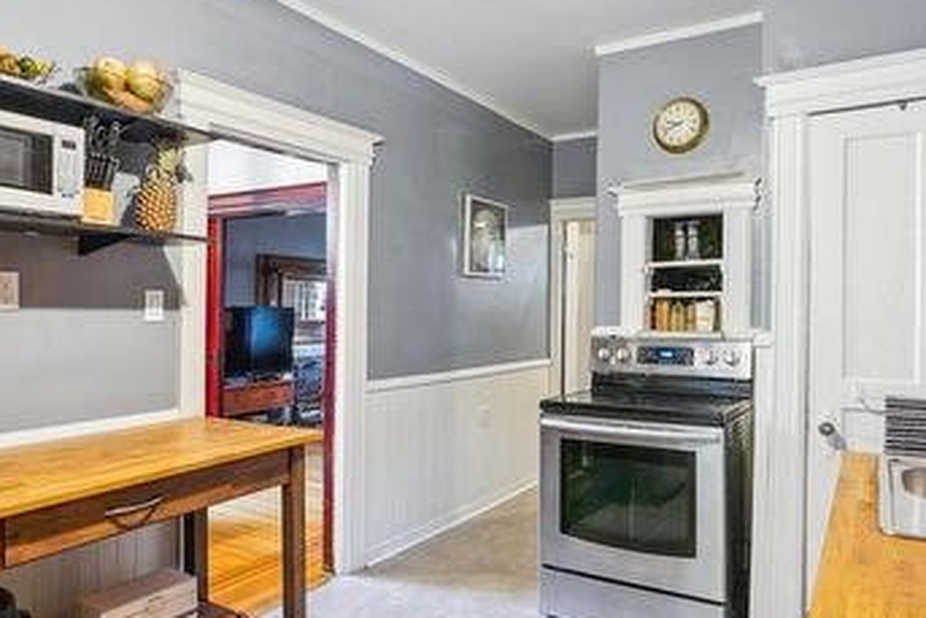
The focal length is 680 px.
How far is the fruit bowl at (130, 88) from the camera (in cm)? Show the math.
Edges: (80, 68), (169, 97)
True span ~ 27.4 cm
Span in pixels = sqrt((169 - 80)**2 + (97 - 68)**2) = 94 px
Distance from the camera = focal length * true span / span in pixels = 680 * 27.4 / 94 = 198.2 cm
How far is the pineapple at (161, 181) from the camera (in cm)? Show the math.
Edges: (170, 141), (150, 232)
True span ~ 29.5 cm
Span in pixels = sqrt((170 - 150)**2 + (232 - 141)**2) = 93 px
Distance from the camera = focal length * true span / span in pixels = 680 * 29.5 / 93 = 215.7 cm
